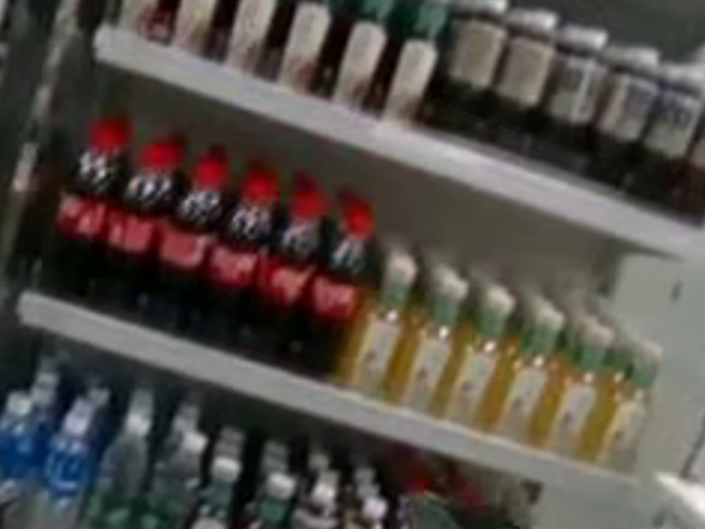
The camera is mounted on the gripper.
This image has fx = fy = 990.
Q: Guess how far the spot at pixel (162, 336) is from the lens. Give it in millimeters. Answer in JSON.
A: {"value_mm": 1284}
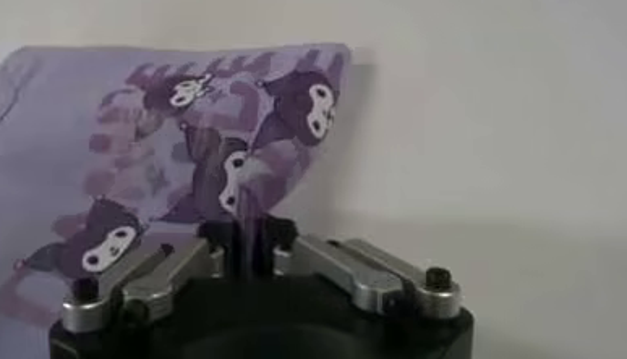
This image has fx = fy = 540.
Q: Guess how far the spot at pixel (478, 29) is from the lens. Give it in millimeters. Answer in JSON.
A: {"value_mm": 296}
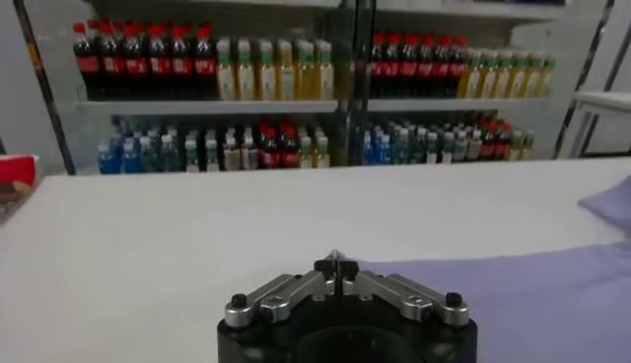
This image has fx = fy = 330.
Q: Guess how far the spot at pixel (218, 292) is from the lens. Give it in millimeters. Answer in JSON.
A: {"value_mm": 258}
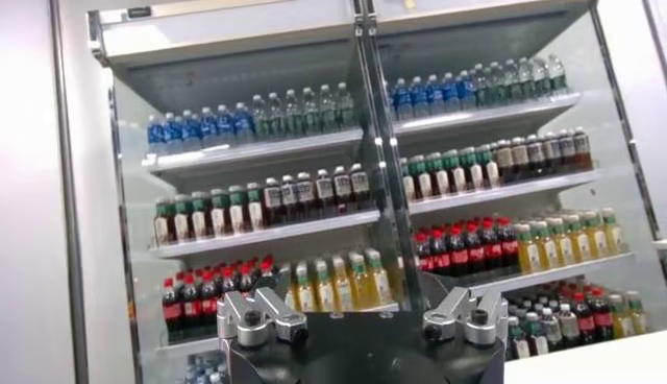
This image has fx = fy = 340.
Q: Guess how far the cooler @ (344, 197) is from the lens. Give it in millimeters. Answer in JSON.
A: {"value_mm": 1368}
